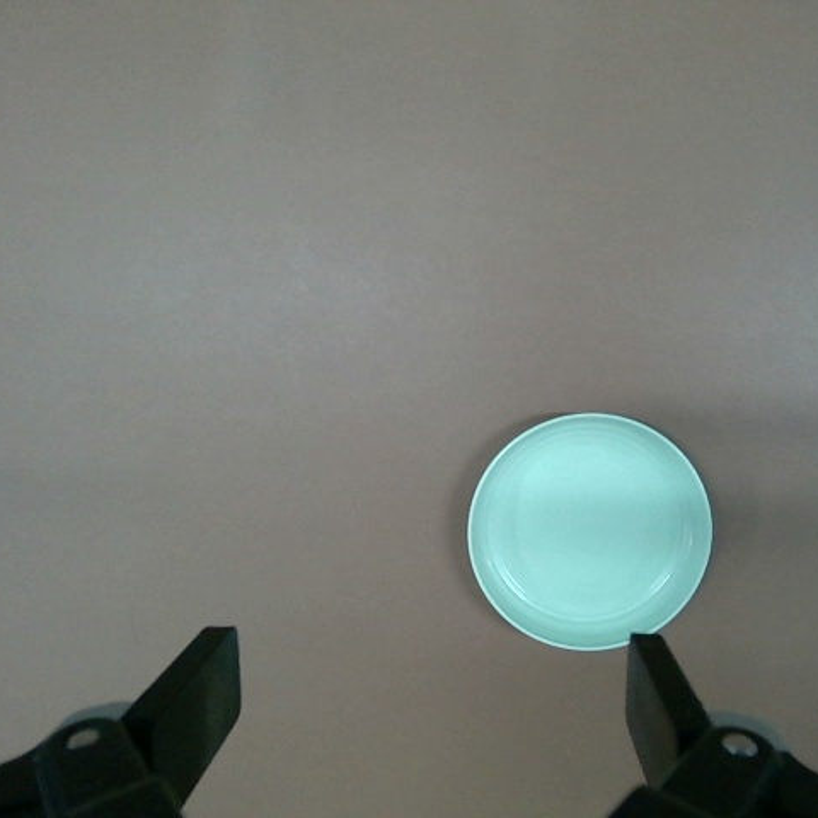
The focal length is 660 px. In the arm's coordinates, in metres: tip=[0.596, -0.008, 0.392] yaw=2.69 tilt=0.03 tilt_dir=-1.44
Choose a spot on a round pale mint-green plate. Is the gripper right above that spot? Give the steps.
Round pale mint-green plate: at (592, 529)
Spot straight below the gripper: (473, 459)
Gap right in the picture: about 0.099 m
Gap up in the picture: about -0.061 m
Picture right, in the arm's axes = (cos(yaw), sin(yaw)) = (cos(2.69), sin(2.69)) = (-0.900, 0.436)
Picture up, in the arm's axes = (-sin(yaw), cos(yaw)) = (-0.436, -0.900)
Move = gap right * picture right + gap up * picture up = 0.099 * (-0.900, 0.436) + (-0.061) * (-0.436, -0.900) = (-0.063, 0.098) m
Goal = tip + move = (0.596, -0.008) + (-0.063, 0.098) = (0.533, 0.090) m
Distance to move = sqrt((-0.063)^2 + 0.098^2) = 0.117 m
Lined up (within 0.02 m)? 0.117 >= 0.02, so no
